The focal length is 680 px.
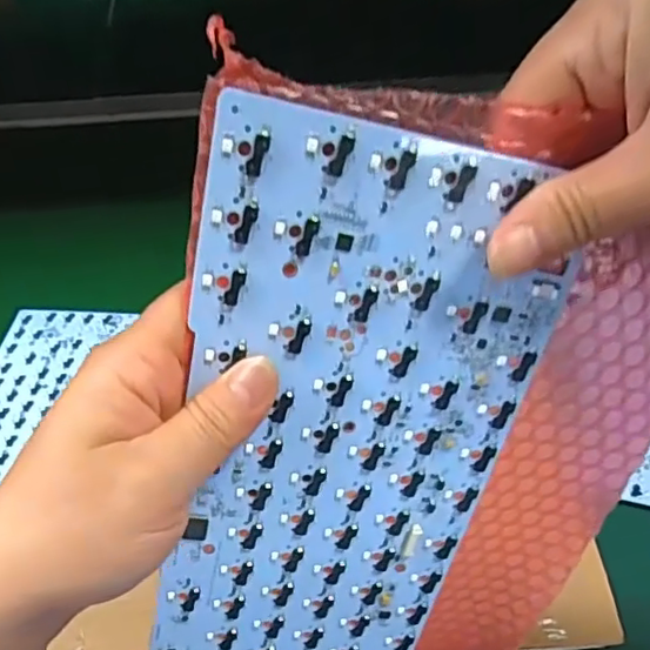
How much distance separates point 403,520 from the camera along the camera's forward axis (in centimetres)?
26.1

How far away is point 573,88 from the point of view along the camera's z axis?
21.3 centimetres

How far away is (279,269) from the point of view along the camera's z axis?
22.2 centimetres

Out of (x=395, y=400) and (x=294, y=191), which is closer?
(x=294, y=191)

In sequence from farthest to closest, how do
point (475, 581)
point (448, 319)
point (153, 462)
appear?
point (475, 581) > point (448, 319) > point (153, 462)

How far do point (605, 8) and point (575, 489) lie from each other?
17.1 centimetres

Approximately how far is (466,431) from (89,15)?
1097 mm

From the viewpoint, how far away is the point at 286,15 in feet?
8.138

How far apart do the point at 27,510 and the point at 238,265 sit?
10.0 cm

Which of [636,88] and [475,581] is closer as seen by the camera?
[636,88]

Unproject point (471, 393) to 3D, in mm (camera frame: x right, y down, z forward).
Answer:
(52, 27, 247)

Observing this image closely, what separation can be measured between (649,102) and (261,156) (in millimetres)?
105

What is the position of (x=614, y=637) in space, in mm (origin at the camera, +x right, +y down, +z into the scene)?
(197, 212, 432)

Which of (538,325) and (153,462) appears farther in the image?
(538,325)

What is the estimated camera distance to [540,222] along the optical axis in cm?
21.6

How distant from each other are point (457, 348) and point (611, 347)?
59 millimetres

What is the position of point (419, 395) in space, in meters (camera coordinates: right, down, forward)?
(0.033, 0.027, 0.244)

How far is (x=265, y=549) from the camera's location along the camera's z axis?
10.10 inches

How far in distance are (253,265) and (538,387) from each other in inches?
4.53

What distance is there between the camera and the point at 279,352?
0.230 meters

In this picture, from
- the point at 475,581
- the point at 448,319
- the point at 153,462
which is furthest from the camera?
the point at 475,581

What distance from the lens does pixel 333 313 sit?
0.229 metres

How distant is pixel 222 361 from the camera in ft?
0.750
